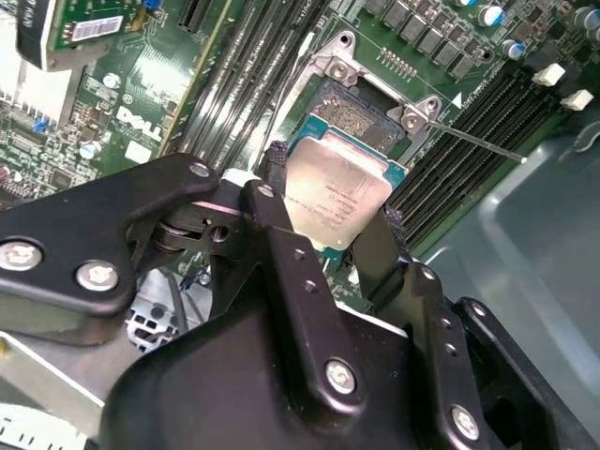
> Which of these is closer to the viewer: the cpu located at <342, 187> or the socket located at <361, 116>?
cpu
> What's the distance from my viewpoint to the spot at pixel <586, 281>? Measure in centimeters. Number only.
14.6
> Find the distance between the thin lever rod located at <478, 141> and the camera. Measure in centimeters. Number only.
15.2
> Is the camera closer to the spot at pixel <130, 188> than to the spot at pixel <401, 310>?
yes
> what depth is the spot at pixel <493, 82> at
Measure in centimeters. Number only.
18.5
